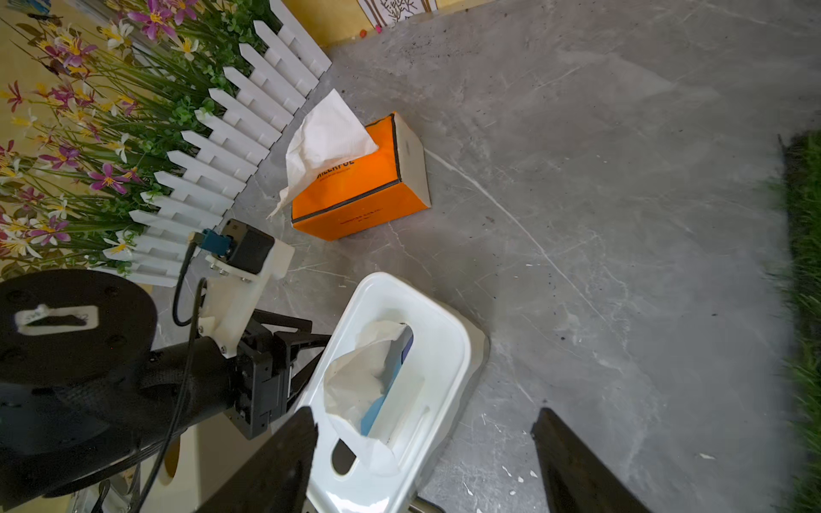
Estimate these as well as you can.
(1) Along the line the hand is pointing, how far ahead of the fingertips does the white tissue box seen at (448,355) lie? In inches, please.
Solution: Approximately 4.5 inches.
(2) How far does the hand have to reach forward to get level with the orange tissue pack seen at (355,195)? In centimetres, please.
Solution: Approximately 25.0 centimetres.
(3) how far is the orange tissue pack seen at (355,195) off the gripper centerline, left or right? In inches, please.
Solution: Probably 2.8 inches left.
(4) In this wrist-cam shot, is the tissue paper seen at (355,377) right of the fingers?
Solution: no
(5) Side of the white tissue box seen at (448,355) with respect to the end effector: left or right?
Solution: Confirmed: right.
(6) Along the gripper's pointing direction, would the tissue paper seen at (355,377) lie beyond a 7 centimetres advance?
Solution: yes
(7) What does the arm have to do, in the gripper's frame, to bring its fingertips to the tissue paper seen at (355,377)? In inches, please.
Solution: Go 2.0 inches left, 3.7 inches down and 4.0 inches forward.
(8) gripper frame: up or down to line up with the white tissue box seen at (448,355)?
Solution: Move down.
